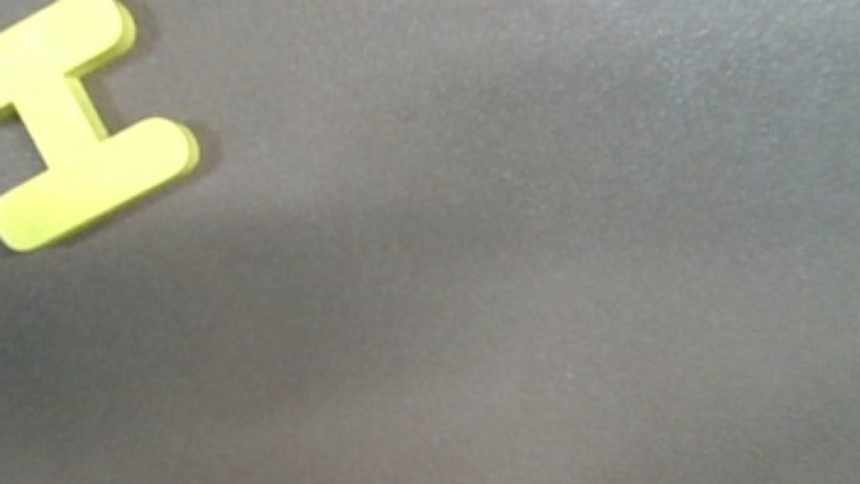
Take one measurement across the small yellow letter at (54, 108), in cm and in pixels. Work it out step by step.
Actual size ≈ 3.0 cm
Opposite edges: (10, 27), (110, 211)
Size in pixels = √((110 − 10)² + (211 − 27)²) = 209 px
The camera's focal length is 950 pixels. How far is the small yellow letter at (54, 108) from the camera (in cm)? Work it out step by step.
Distance = focal length × actual size / size in pixels = 950 × 3.0 / 209 = 13.6 cm
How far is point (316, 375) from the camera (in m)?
0.150
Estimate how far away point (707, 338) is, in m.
0.147
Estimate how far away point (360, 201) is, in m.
0.146
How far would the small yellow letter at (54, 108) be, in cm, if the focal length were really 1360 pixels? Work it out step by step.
Distance = focal length × actual size / size in pixels = 1360 × 3.0 / 209 = 19.5 cm
